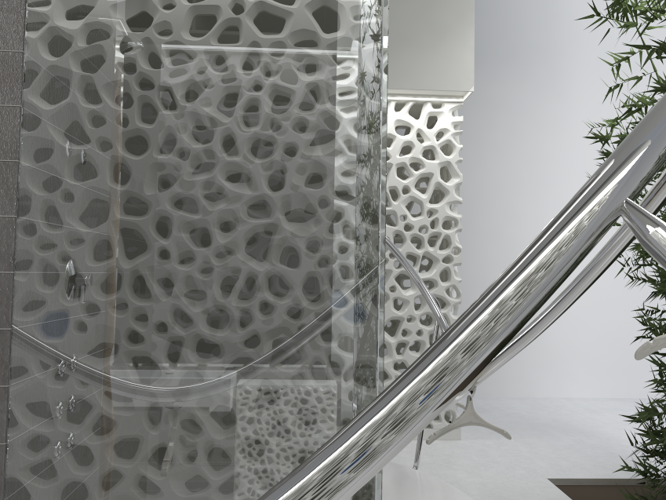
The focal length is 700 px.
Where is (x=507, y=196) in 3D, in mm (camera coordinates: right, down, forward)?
(2203, -675, 8757)

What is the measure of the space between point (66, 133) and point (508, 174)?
7.67 metres

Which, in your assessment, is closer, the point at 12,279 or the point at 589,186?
the point at 589,186

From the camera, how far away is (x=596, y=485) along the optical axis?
205 inches

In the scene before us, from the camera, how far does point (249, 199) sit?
5.55 feet

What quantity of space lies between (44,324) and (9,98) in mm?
549

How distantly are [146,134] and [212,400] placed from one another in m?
0.66

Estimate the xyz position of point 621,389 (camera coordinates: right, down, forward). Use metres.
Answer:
(3.63, 1.75, 8.73)

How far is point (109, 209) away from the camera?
1.68m

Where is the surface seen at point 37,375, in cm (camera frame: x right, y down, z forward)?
(-70, 30, 166)

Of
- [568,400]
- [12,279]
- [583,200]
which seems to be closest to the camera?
[583,200]

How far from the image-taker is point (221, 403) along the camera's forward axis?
5.49 feet

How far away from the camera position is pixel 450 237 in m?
6.42

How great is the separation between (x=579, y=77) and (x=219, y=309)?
8293mm

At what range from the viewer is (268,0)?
1.71m

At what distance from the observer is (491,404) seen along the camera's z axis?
26.7 feet

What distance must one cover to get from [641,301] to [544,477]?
438cm

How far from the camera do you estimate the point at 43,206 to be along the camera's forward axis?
167cm

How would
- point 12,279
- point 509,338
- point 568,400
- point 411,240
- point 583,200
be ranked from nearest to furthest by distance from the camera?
point 509,338 < point 583,200 < point 12,279 < point 411,240 < point 568,400

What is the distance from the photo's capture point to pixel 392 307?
21.0 ft

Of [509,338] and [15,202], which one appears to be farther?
[15,202]

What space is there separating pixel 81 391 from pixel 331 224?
71 cm

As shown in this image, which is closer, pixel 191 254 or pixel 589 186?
pixel 589 186
